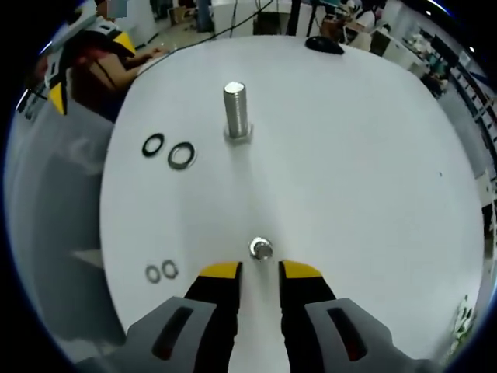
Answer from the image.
width (the small bolt at column 262, row 249): 0.020 m
camera range to the small bolt at column 262, row 249: 0.136 m
